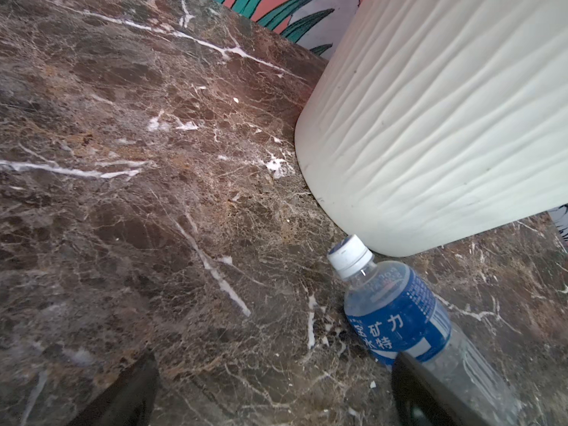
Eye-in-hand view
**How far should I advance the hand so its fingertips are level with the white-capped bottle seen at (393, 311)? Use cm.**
Approx. 6.9 cm

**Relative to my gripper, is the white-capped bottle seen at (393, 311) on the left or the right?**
Right

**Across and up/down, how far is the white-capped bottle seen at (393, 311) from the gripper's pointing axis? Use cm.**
Right: 8.5 cm, down: 4.5 cm

